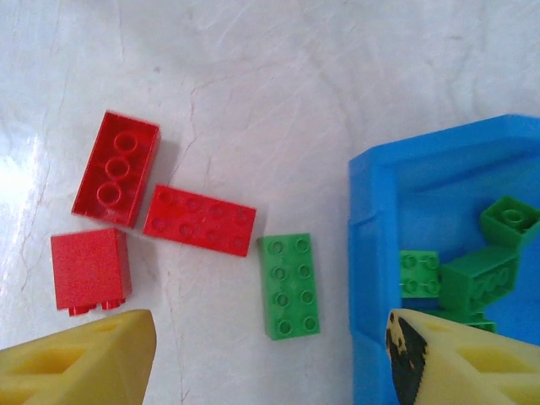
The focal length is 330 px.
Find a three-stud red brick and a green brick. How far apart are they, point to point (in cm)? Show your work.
Three-stud red brick: pixel (116, 180), depth ≈ 19.1 cm
Green brick: pixel (289, 285), depth ≈ 20.7 cm
Offset across the image ≈ 12.0 cm
Depth offset = 20.7 - 19.1 = 1.6 cm
Total distance = sqrt(offset across the image^2 + depth offset^2) = sqrt(12.0^2 + 1.6^2) = 12.1 cm
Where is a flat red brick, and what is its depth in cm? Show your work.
Location: (199, 220)
Edges: (149, 209), (251, 234)
Size in pixels = sqrt((251 - 149)^2 + (234 - 209)^2) = 105 px
Actual size ≈ 6.2 cm
Distance = focal length * actual size / size in pixels = 330 * 6.2 / 105 = 19.5 cm
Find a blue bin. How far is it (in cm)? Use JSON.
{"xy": [371, 211], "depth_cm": 19.4}
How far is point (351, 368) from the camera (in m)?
0.226
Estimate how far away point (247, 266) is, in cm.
22.1
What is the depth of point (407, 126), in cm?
26.8
